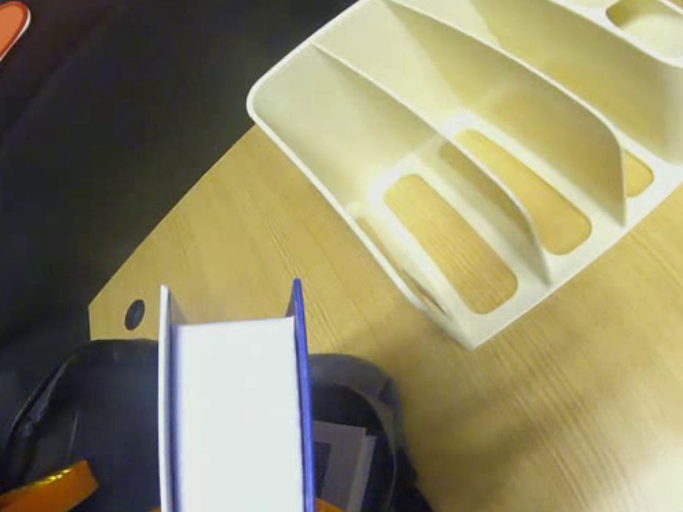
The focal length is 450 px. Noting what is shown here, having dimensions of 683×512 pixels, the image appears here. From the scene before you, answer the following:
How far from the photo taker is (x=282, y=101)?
36.2 centimetres

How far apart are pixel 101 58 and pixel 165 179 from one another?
0.242 metres

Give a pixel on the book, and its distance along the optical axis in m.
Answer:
[237, 504], 0.091 m

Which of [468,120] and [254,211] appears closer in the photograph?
[468,120]

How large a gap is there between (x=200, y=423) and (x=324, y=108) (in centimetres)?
34.3

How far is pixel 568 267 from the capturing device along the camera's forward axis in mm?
339

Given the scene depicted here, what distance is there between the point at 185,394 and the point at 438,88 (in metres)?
0.427

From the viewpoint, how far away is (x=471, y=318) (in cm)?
36.1

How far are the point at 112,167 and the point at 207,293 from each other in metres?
0.247

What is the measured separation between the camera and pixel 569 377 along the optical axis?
0.300 metres

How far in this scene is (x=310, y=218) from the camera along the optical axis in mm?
502

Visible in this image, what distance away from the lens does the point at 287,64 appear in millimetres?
348

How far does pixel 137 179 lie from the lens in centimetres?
58.6

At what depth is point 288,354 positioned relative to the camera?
0.388 feet

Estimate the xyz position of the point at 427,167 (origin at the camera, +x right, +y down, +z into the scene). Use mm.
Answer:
(92, -104, 447)

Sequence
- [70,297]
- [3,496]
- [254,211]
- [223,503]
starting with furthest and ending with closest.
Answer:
[70,297], [254,211], [3,496], [223,503]

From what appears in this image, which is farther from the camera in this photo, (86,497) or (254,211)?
(254,211)

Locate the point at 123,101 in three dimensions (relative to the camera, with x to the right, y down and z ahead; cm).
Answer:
(-25.6, -23.4, 48.1)
